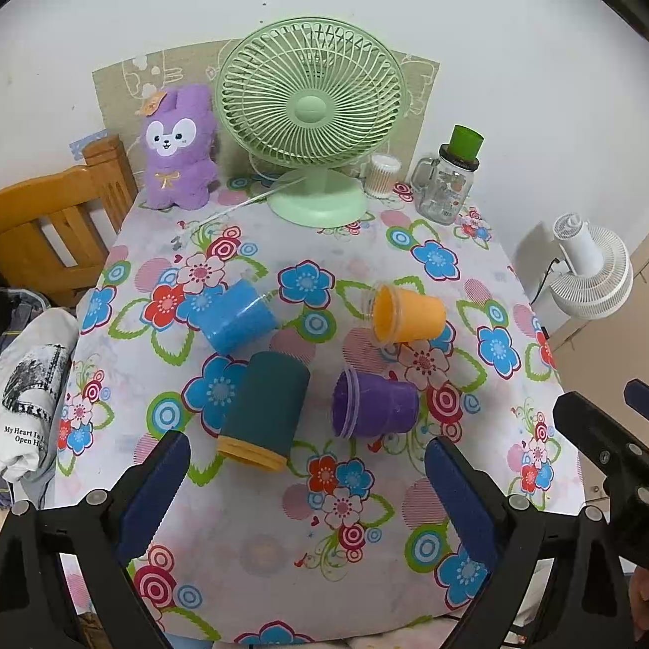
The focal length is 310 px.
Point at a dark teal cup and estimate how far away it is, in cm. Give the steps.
Position in the image: (266, 405)
Endpoints: (233, 399), (299, 417)
Size in pixels = √((299 − 233)² + (417 − 399)²) = 68 px
Actual size ≈ 6.3 cm
Distance = focal length × actual size ÷ size in pixels = 310 × 6.3 ÷ 68 = 28.7 cm
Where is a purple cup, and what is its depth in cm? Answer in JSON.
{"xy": [375, 403], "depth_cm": 26.3}
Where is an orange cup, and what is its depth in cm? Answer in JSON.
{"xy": [408, 312], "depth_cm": 31.6}
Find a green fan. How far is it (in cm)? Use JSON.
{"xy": [310, 115], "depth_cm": 25.9}
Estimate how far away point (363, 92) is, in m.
0.233
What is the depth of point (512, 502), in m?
0.065
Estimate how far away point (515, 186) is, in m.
0.542
